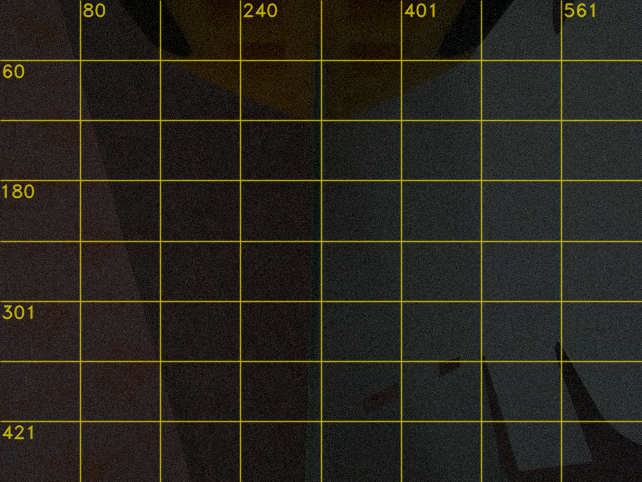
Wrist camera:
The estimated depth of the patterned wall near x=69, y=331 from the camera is 37.8 centimeters.
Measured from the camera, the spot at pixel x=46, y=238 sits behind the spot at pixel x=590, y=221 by 22.0 centimeters.
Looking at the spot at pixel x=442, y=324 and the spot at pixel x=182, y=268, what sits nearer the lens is the spot at pixel x=442, y=324.
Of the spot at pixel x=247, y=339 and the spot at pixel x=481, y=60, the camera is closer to the spot at pixel x=481, y=60.
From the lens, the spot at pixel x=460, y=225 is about 15.5 centimeters away.
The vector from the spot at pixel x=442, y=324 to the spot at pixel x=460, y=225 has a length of 4.1 centimeters.
